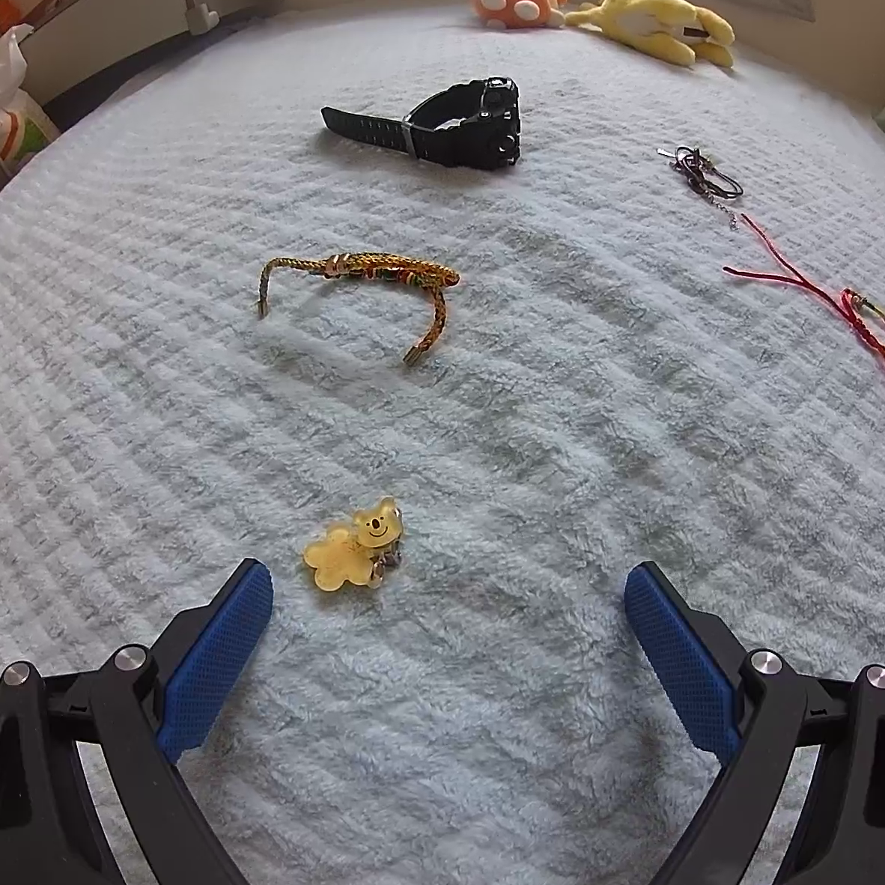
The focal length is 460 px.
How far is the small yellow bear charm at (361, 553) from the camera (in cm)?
12.3
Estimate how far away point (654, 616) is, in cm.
9.2
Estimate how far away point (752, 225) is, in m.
0.196
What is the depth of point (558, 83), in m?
0.297
